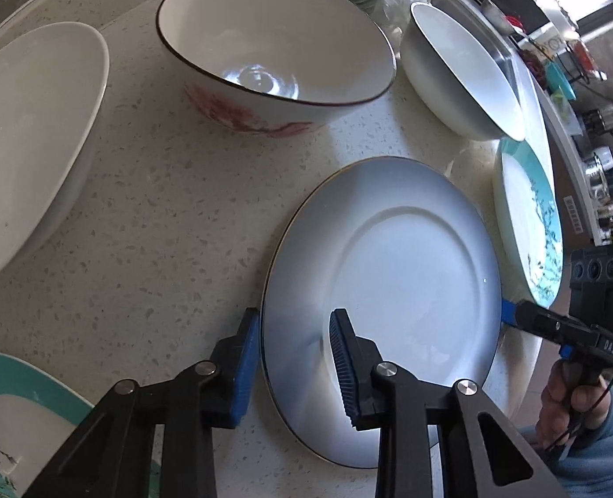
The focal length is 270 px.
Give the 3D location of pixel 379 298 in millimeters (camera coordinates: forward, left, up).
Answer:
(172, -48, -32)

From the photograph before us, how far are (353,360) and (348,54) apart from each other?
0.19m

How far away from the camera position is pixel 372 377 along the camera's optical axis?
3.04 inches

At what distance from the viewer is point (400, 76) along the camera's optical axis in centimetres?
24.1

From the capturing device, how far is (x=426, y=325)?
0.604ft

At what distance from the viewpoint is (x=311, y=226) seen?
15.7cm

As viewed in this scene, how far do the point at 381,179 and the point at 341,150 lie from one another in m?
0.04

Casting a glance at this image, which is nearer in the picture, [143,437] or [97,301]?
[143,437]

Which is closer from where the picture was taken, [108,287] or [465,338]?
[108,287]

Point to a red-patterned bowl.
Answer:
(278, 55)

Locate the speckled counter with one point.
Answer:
(164, 213)

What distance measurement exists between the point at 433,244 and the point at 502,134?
5.55 inches

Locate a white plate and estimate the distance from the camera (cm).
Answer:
(392, 249), 18.2 cm

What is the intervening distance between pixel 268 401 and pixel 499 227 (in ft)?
0.96

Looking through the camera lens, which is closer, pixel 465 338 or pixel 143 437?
pixel 143 437

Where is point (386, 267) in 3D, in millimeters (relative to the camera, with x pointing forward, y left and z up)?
(178, -54, -12)

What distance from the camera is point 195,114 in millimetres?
150

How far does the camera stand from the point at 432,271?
19.4 cm

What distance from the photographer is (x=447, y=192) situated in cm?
20.8

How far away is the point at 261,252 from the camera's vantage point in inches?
6.06
